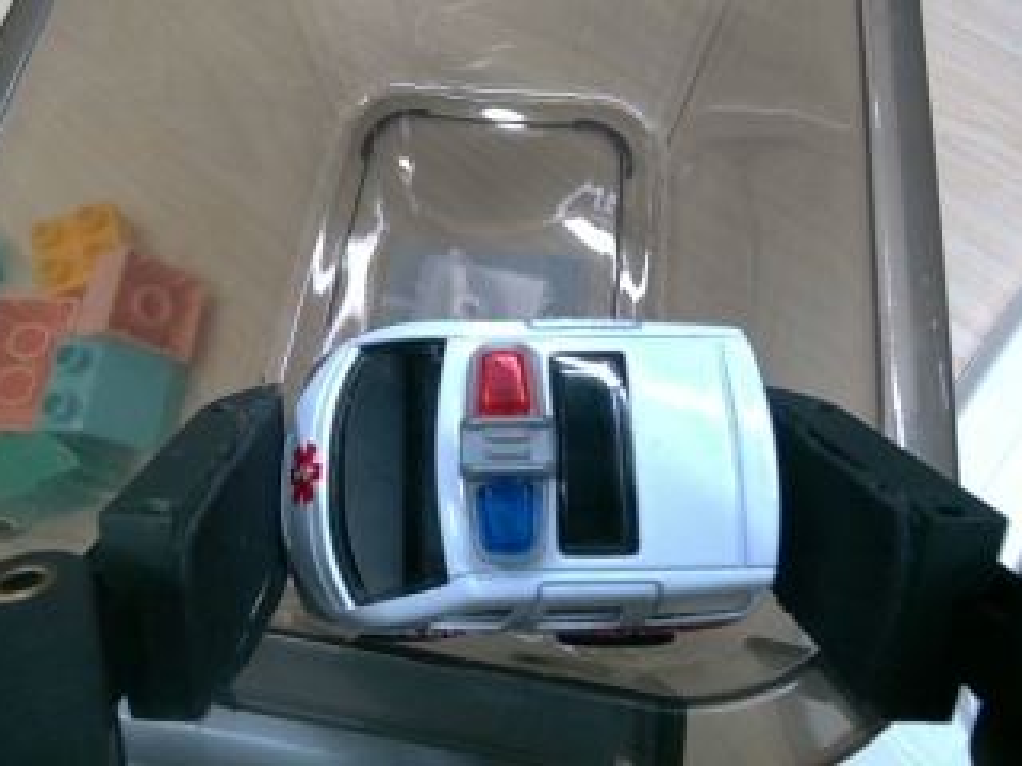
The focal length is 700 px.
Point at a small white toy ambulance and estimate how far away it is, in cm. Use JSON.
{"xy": [531, 461], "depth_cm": 7.3}
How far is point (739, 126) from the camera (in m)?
0.210
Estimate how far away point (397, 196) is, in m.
0.266
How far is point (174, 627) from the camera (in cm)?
6.5
